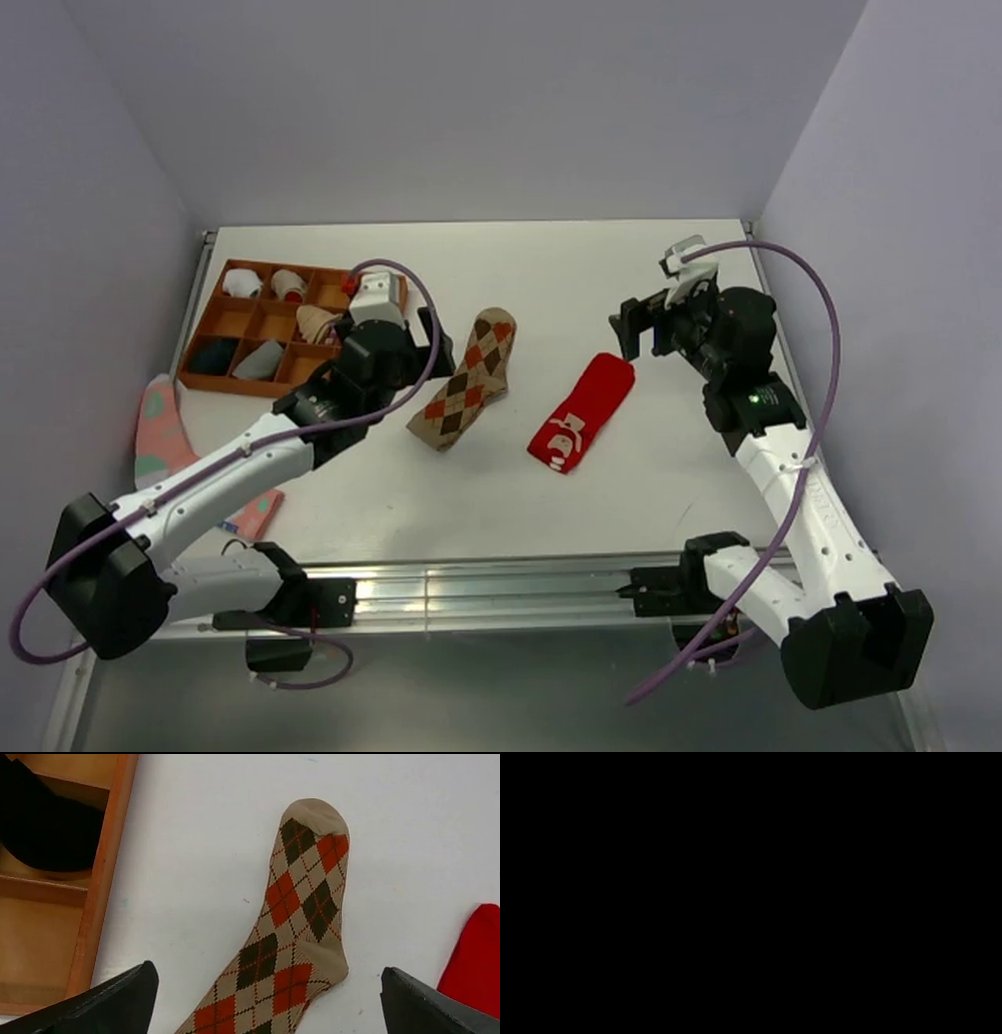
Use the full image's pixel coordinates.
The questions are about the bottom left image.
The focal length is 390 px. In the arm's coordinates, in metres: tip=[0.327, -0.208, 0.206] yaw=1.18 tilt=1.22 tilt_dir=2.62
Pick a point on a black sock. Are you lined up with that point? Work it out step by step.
Black sock: pixel (34, 816)
Going straight down, the gripper lands at: (201, 1014)
Error right in the picture: about -0.135 m
Error up in the picture: about 0.135 m
Picture right, in the arm's axes = (cos(yaw), sin(yaw)) = (cos(1.18), sin(1.18)) = (0.381, 0.925)
Picture up, in the arm's axes = (-sin(yaw), cos(yaw)) = (-0.925, 0.381)
Move = error right * picture right + error up * picture up = -0.135 * (0.381, 0.925) + 0.135 * (-0.925, 0.381) = (-0.176, -0.073) m
New position = tip + move = (0.327, -0.208) + (-0.176, -0.073) = (0.151, -0.281) m
Distance to move = sqrt((-0.176)^2 + (-0.073)^2) = 0.191 m
Lined up (within 0.02 m)? 0.191 >= 0.02, so no
